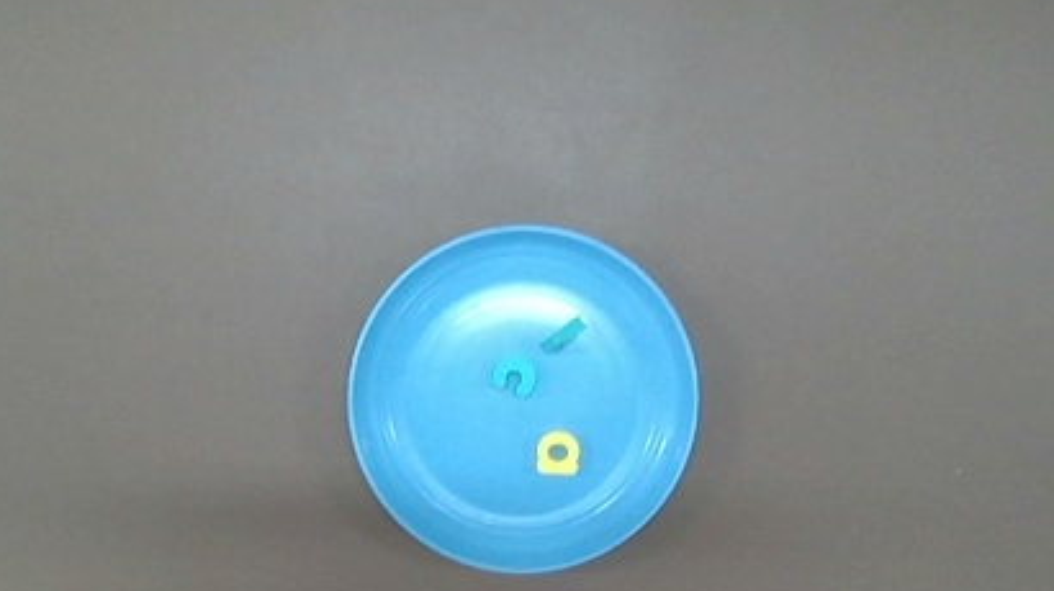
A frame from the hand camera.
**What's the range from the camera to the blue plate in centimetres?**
around 57.7 centimeters

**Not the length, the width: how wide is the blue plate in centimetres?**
around 19.7 centimeters

